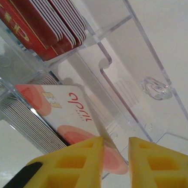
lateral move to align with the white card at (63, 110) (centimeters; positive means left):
3
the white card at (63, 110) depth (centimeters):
9
